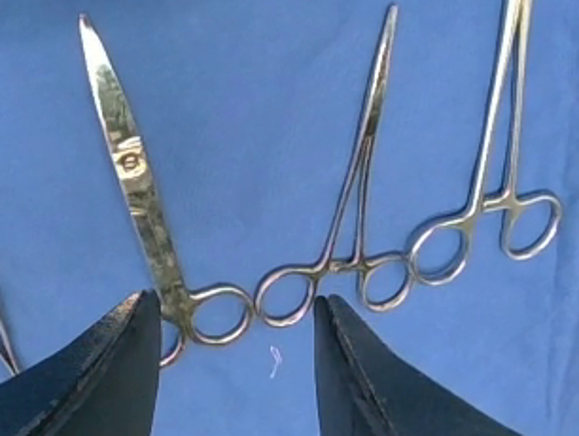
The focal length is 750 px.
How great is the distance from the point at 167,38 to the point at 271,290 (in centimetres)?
10.7

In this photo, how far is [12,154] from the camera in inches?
8.47

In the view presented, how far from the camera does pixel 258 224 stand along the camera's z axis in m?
0.259

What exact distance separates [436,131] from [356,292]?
0.236 feet

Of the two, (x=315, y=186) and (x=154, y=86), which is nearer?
(x=154, y=86)

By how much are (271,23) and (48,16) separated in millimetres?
63

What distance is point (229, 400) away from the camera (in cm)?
30.6

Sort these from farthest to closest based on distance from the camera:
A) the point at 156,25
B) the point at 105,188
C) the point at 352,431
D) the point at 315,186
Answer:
the point at 315,186 → the point at 105,188 → the point at 156,25 → the point at 352,431

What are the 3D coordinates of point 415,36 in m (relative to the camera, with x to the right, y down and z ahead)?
(0.040, -0.057, 0.237)

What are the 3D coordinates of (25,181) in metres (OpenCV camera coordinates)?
(-0.080, -0.011, 0.222)

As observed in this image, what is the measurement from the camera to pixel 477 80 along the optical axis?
25.5cm

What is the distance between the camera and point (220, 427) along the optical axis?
31.3 centimetres

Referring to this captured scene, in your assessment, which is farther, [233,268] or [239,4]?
[233,268]

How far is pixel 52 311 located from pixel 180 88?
9.1 cm

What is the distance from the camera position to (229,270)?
0.876ft

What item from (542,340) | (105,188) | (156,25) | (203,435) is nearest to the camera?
(156,25)

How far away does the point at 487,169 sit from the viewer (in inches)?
10.96

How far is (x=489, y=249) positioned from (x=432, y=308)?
0.111 feet

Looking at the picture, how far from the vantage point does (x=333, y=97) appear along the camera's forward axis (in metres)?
0.241

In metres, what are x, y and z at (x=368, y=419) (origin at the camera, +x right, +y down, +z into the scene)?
(0.009, 0.023, 0.084)

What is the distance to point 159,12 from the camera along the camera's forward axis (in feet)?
0.676

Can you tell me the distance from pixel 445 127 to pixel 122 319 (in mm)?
168
